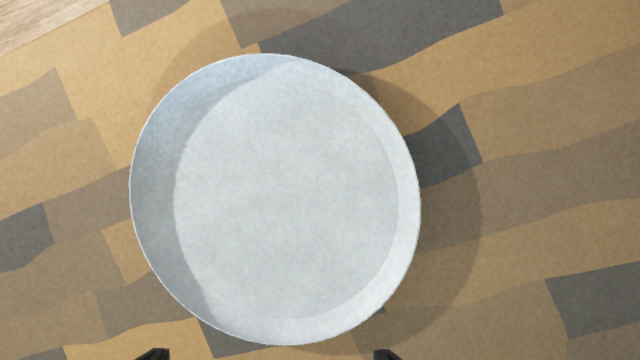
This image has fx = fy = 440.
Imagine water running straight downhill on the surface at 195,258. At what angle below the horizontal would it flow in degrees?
Around 0°
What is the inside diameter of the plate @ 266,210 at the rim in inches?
Around 8 in
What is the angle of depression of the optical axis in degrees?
Around 75°
